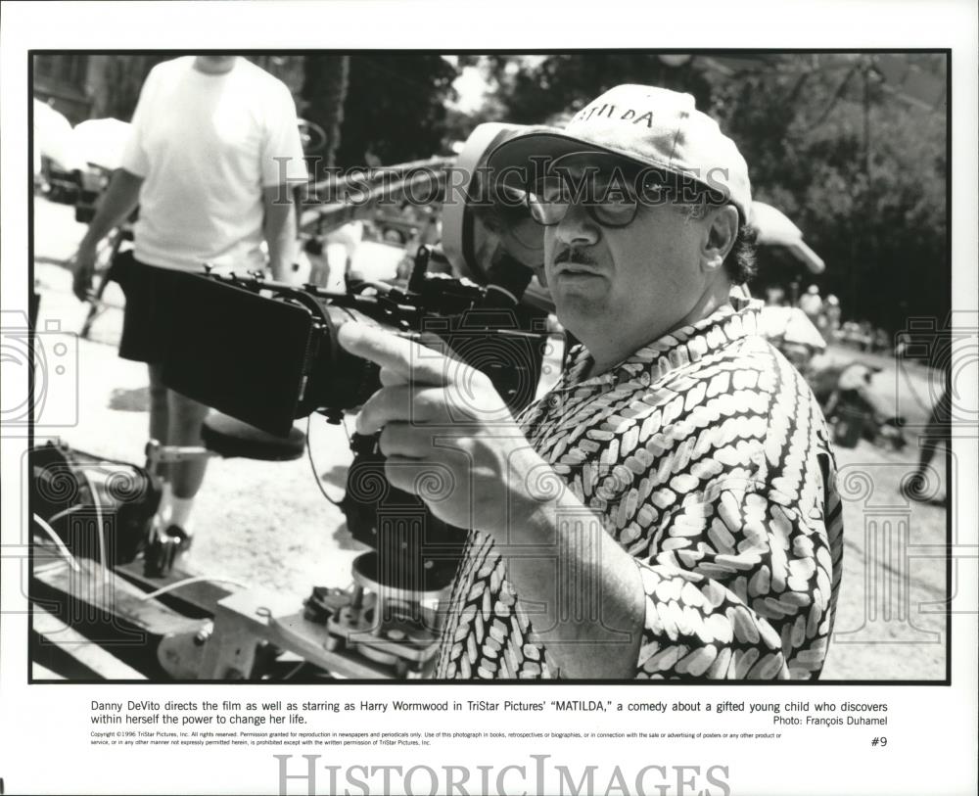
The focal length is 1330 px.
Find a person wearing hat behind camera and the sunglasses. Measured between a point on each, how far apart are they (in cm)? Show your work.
Person wearing hat behind camera: pixel (629, 433), depth ≈ 133.9 cm
Sunglasses: pixel (606, 197), depth ≈ 143.8 cm
Gap in the image plane ≈ 25.4 cm
Depth gap = 143.8 − 133.9 = 9.9 cm
Straight-line distance = √(gap in the image plane² + depth gap²) = √(25.4² + 9.9²) = 27.3 cm
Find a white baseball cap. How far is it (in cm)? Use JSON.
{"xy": [639, 141], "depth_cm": 140.1}
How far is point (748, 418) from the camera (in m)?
1.301
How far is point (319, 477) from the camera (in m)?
1.784
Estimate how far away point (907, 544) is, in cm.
174.9
